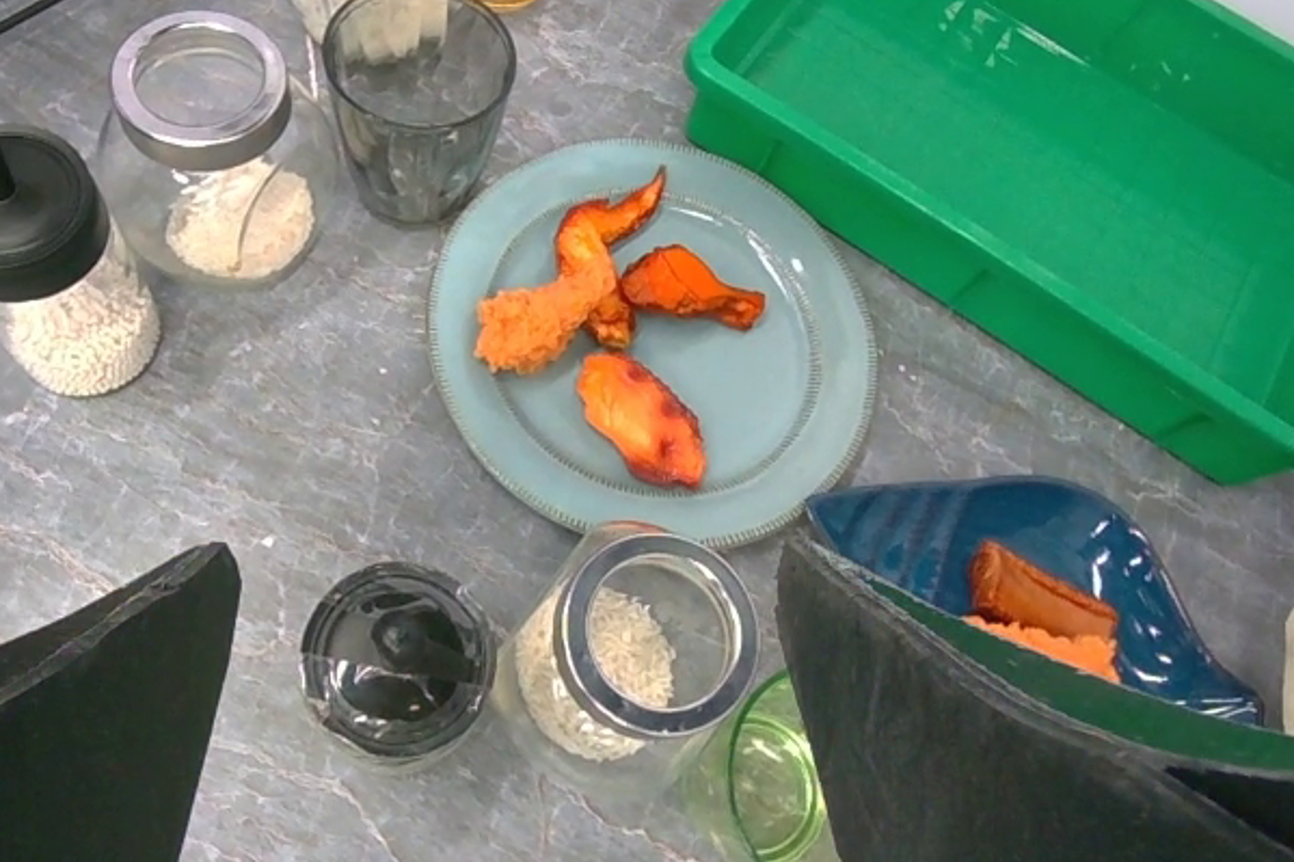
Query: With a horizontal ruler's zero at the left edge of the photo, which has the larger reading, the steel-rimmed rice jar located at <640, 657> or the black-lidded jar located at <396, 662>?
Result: the steel-rimmed rice jar
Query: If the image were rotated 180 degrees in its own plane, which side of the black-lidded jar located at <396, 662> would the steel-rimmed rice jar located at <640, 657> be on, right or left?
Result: left
